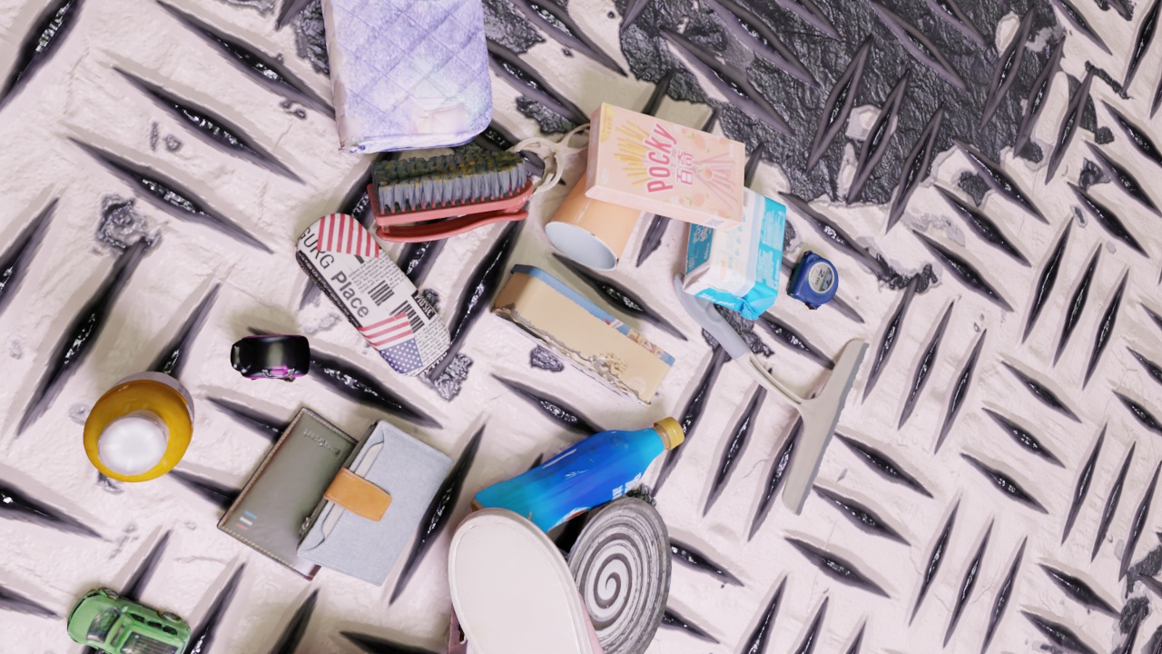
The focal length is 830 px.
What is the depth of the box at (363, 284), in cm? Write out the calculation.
Edges: (312, 223), (435, 362)
Real size ≈ 16.4 cm
Size in pixels = √((435 − 312)² + (362 − 223)²) = 186 px
Distance from the camera = focal length × real size / size in pixels = 830 × 16.4 / 186 = 73.2 cm
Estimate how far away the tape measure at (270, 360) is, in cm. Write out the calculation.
Edges: (230, 355), (310, 358)
Real size ≈ 6.7 cm
Size in pixels = √((310 − 230)² + (358 − 355)²) = 80 px
Distance from the camera = focal length × real size / size in pixels = 830 × 6.7 / 80 = 69.5 cm
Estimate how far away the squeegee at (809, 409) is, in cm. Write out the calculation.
Edges: (673, 282), (867, 350)
Real size ≈ 21.9 cm
Size in pixels = √((867 − 673)² + (350 − 282)²) = 206 px
Distance from the camera = focal length × real size / size in pixels = 830 × 21.9 / 206 = 88.2 cm
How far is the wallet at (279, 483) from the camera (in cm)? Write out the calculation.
Edges: (338, 427), (262, 553)
Real size ≈ 12.8 cm
Size in pixels = √((338 − 262)² + (553 − 427)²) = 147 px
Distance from the camera = focal length × real size / size in pixels = 830 × 12.8 / 147 = 72.3 cm
